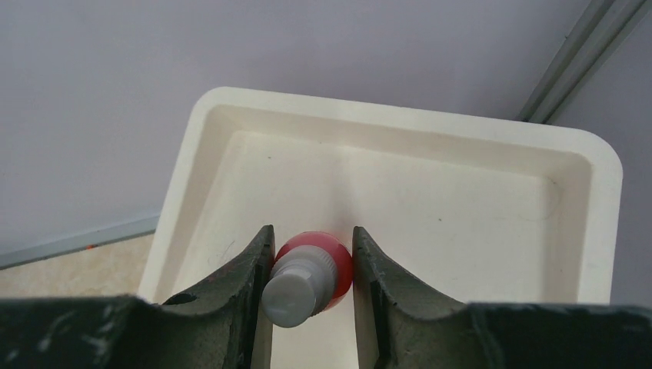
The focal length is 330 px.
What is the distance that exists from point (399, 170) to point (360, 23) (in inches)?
5.14

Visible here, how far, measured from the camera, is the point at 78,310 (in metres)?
0.033

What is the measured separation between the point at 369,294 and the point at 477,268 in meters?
0.147

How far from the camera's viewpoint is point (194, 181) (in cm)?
24.3

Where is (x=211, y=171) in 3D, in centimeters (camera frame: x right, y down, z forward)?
(-8.9, -1.2, 25.6)

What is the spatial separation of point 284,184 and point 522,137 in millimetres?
158

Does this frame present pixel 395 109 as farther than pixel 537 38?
No

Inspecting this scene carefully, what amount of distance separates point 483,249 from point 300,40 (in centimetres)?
21.4

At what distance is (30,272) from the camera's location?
1.813ft

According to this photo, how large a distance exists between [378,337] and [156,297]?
0.206 m

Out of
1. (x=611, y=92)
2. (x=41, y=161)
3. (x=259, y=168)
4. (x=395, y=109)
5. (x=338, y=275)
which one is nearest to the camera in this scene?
(x=338, y=275)

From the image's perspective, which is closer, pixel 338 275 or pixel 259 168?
pixel 338 275

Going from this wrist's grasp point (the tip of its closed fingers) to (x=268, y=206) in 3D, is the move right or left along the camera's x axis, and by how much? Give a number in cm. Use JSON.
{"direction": "left", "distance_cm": 3.9}

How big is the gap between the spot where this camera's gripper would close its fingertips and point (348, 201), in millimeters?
89

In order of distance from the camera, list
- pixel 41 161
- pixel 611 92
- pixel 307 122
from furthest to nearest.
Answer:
pixel 41 161 → pixel 611 92 → pixel 307 122

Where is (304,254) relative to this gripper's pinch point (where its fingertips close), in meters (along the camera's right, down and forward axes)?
(-0.003, 0.002, -0.039)

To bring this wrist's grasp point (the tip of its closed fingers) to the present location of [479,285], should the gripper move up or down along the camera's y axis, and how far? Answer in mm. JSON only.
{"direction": "down", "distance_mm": 40}

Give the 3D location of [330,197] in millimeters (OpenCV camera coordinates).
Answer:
(3, 8, 239)

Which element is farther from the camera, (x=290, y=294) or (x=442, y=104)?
(x=442, y=104)

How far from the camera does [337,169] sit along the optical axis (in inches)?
9.64

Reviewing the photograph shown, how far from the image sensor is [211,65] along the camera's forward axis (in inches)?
11.20

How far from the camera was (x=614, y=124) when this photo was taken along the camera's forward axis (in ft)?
1.070

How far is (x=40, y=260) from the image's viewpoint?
55.7 cm

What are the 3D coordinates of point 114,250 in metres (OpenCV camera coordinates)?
(-0.343, 0.104, 0.534)

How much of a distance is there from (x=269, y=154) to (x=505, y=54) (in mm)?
268

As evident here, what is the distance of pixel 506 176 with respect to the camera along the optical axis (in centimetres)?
21.8

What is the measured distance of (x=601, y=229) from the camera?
0.171m
